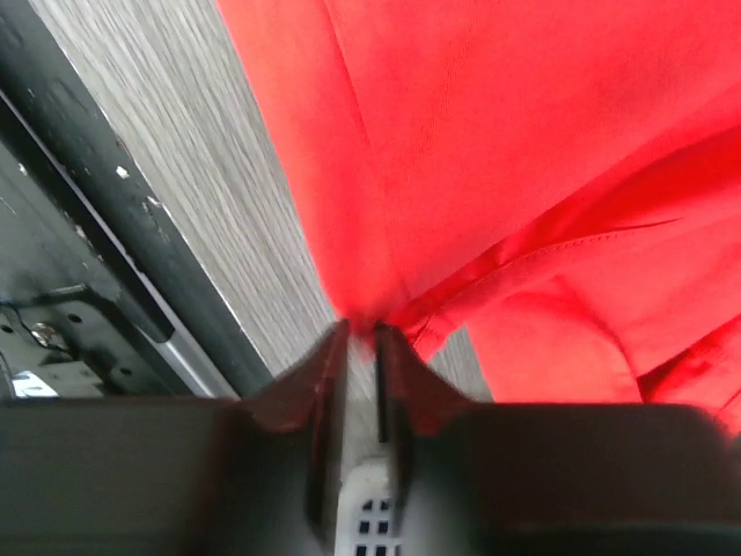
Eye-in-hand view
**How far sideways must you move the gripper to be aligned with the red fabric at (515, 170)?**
It comes to 0.047 m right.

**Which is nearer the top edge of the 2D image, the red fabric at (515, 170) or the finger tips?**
The red fabric at (515, 170) is closer to the top edge than the finger tips.

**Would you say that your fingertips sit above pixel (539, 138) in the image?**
No.

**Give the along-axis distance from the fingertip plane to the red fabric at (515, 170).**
Looks like 0.033 m.

